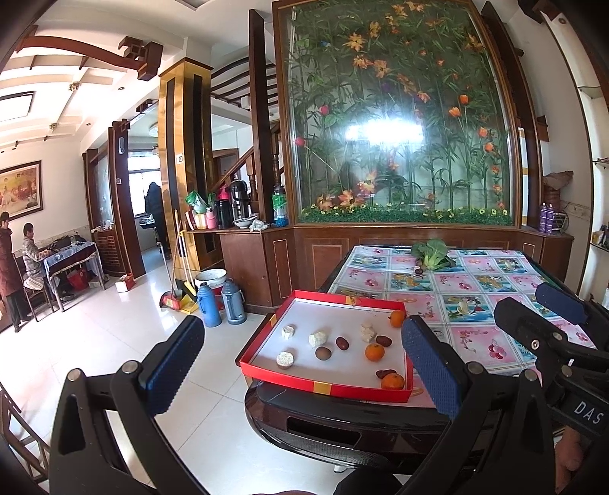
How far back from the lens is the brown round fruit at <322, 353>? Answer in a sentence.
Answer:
Measured from the camera, the brown round fruit at <322, 353> is 35.7 centimetres away.
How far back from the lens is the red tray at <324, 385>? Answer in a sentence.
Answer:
Measured from the camera, the red tray at <324, 385> is 28.5 centimetres away.
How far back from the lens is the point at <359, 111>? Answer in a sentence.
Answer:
Measured from the camera, the point at <359, 111> is 144.4 centimetres away.
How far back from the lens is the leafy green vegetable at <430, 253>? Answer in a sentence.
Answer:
Measured from the camera, the leafy green vegetable at <430, 253> is 69.1 centimetres away.
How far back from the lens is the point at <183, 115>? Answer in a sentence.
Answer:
Measured from the camera, the point at <183, 115> is 174.5 centimetres away.
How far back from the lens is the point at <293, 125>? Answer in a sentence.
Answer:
Measured from the camera, the point at <293, 125> is 163.1 centimetres away.
